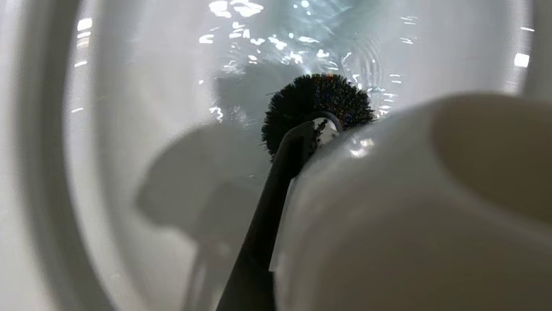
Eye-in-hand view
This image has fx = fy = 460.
please estimate depth for the point at (455, 79) Answer: About 31.8 centimetres
please estimate depth for the point at (166, 39) Answer: About 33.8 centimetres
please estimate depth for the point at (19, 203) Answer: About 24.0 centimetres
please estimate depth for the point at (192, 200) Answer: About 35.1 centimetres
please estimate depth for the point at (525, 84) Answer: About 27.1 centimetres
please estimate depth for the point at (39, 272) Answer: About 24.3 centimetres
